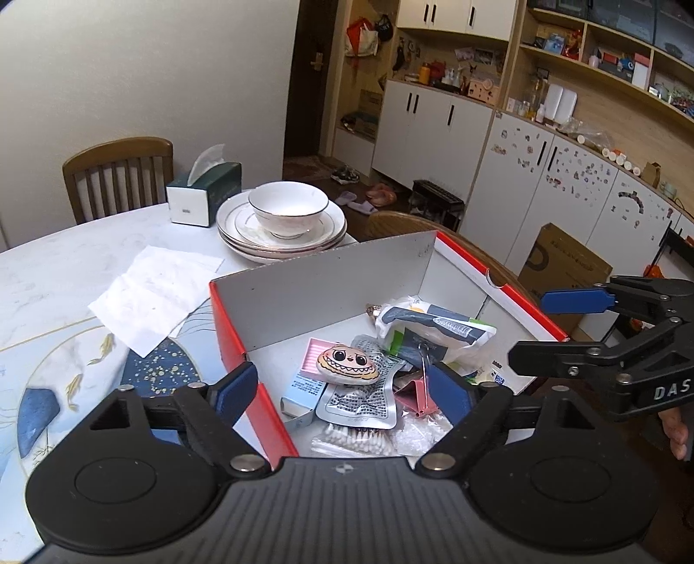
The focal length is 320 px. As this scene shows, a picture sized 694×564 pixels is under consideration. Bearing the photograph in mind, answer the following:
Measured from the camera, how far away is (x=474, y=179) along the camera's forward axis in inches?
73.47

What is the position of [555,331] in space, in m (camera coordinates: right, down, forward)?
(0.216, 0.043, 0.280)

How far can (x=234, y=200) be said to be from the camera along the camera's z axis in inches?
19.88

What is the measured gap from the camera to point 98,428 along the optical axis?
6.5 cm

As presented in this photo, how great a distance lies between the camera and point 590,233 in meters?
1.32

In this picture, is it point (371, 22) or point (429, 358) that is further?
point (371, 22)

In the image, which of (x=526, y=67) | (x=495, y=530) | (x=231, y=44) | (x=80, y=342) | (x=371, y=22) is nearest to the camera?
(x=495, y=530)

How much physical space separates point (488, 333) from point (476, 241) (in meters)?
1.92

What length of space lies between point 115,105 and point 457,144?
1.92 m

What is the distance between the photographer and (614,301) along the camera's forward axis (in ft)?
0.54

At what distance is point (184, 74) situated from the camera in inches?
34.96

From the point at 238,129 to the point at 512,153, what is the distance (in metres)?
1.48

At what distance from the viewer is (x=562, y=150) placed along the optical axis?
4.352ft

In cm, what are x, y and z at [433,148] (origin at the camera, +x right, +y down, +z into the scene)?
(62.2, -97.8, 205.1)

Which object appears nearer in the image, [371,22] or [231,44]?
[231,44]

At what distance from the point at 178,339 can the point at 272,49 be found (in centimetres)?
120.1

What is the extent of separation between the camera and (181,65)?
2.800ft

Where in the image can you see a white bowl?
[287, 209]
